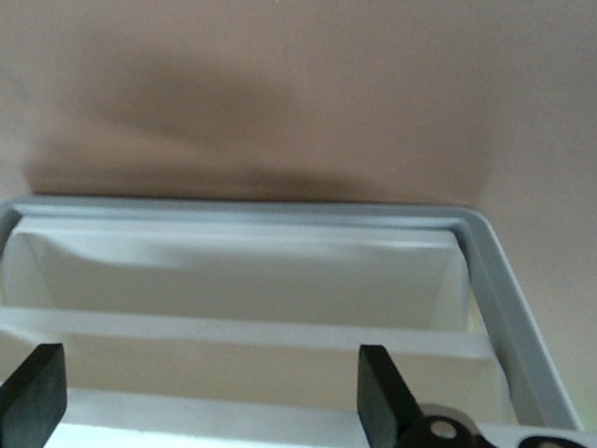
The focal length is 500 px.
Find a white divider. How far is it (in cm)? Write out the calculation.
Pixel: (211, 270)
Opposite edges: (4, 257), (467, 282)
Size in pixels = √((467 − 4)² + (282 − 257)²) = 464 px
True size ≈ 25.4 cm
Distance = focal length × true size ÷ size in pixels = 500 × 25.4 ÷ 464 = 27.4 cm
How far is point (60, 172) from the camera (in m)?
0.297
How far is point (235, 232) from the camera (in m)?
0.280
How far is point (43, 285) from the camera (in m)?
0.311
